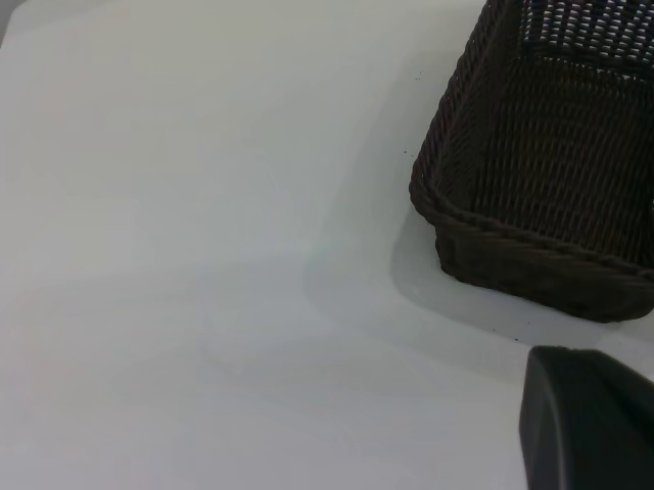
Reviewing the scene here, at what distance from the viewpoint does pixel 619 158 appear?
51.6 cm

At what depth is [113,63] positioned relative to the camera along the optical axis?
1.930 ft

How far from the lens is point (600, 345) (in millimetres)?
429

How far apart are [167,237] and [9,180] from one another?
14.7 centimetres

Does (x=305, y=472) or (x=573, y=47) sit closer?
(x=305, y=472)

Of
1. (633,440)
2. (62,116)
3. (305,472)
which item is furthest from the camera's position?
(62,116)

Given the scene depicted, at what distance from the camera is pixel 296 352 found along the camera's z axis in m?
0.431

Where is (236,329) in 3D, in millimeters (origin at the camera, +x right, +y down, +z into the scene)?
(-69, 55, 441)

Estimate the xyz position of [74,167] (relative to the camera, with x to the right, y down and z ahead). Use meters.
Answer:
(-0.214, -0.070, 0.521)

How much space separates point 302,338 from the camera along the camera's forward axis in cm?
43.6

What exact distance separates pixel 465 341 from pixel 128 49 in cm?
41.7

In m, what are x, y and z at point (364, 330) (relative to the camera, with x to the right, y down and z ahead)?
(0.021, 0.055, 0.438)

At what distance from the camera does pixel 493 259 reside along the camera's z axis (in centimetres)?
40.1

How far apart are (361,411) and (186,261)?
173 mm

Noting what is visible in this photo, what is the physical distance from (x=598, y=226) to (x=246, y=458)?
0.309m

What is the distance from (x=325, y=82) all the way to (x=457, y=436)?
33.8cm

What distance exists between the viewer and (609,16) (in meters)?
0.539

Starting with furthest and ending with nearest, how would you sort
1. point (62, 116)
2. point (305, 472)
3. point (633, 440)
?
point (62, 116)
point (305, 472)
point (633, 440)

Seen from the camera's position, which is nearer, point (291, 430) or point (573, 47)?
point (291, 430)

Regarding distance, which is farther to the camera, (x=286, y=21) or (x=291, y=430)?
(x=286, y=21)

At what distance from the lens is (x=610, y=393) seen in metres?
0.103

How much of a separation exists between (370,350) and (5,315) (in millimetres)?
260

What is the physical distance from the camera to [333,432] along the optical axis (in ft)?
1.316
